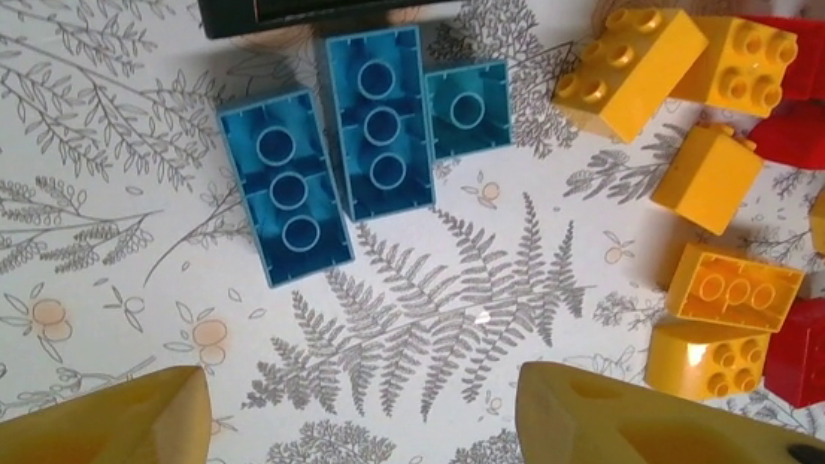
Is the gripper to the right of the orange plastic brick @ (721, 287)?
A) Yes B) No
B
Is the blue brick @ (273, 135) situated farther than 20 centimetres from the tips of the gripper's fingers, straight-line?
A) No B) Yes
A
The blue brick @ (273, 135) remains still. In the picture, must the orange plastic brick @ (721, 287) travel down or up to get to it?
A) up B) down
A
